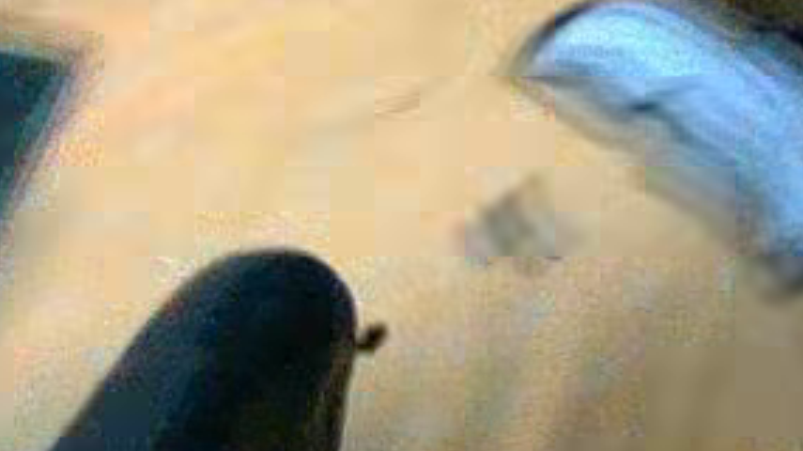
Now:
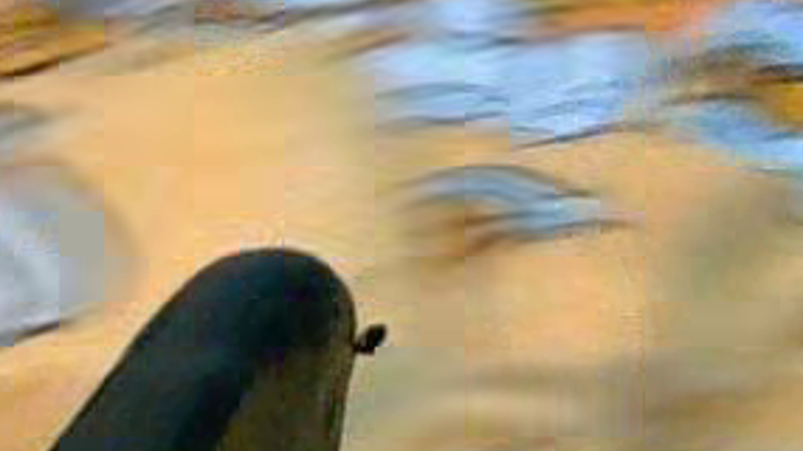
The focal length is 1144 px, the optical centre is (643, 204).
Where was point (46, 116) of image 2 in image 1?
out of view
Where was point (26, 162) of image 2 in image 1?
out of view
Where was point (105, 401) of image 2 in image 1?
on the gripper
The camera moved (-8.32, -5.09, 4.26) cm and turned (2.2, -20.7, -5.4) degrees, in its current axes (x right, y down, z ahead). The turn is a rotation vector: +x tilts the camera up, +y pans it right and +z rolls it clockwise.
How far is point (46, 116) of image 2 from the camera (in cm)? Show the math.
In image 1: out of view, so can't triangulate
Depth ≈ 49.8 cm
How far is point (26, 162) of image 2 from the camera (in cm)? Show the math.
In image 1: out of view, so can't triangulate
Depth ≈ 45.6 cm
